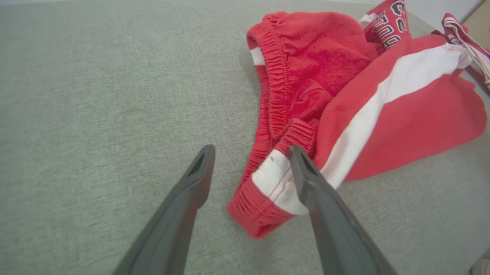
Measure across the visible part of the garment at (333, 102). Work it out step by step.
Actual size ≈ 16.5 cm
Edges: (292, 13), (368, 176)
Size in pixels = √((368 − 292)² + (176 − 13)²) = 180 px
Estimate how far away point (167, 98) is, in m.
0.157
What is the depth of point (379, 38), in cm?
19.7
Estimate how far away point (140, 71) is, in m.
0.168
